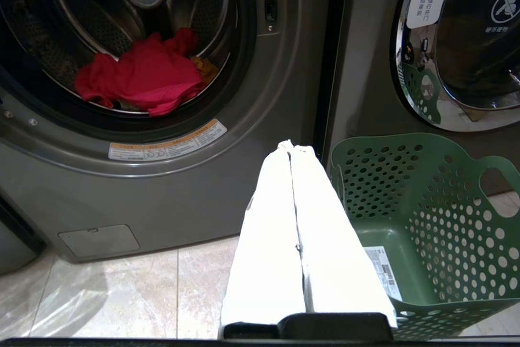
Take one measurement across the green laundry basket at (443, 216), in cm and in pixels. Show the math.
Actual span ≈ 37.8 cm
Endpoints: (410, 134), (485, 318)
Span in the image = √((485 − 410)² + (318 − 134)²) = 199 px
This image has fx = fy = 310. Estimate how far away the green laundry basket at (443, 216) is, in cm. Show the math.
Depth = focal length × actual span ÷ span in the image = 310 × 37.8 ÷ 199 = 58.9 cm
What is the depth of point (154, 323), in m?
0.717
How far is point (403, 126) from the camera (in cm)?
67.4
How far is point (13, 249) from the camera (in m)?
0.767
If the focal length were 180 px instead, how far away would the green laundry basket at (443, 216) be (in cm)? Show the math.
Depth = focal length × actual span ÷ span in the image = 180 × 37.8 ÷ 199 = 34.2 cm
